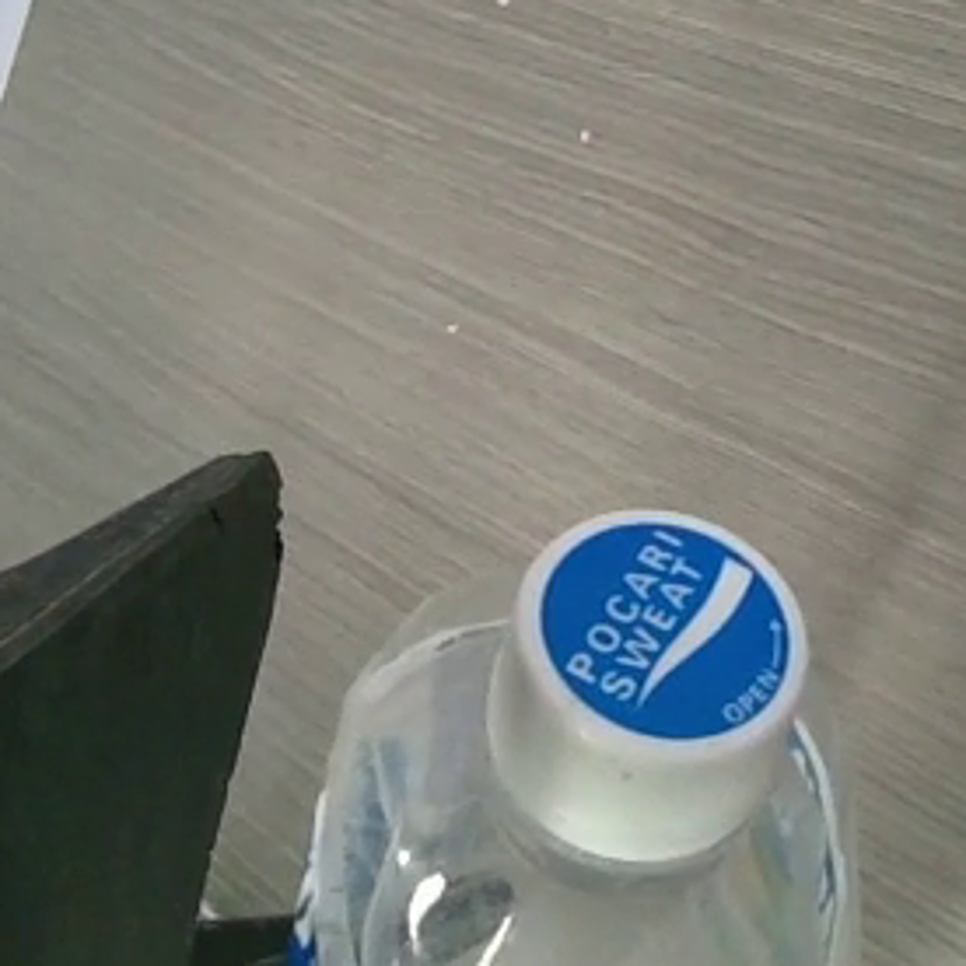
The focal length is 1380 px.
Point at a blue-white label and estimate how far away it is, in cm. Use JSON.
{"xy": [659, 624], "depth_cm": 13.7}
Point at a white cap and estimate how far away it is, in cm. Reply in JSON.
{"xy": [645, 691], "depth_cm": 13.1}
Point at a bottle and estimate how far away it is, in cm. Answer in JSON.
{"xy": [575, 939], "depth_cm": 14.3}
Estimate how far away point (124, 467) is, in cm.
49.7
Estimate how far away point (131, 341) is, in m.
0.501
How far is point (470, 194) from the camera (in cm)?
42.1
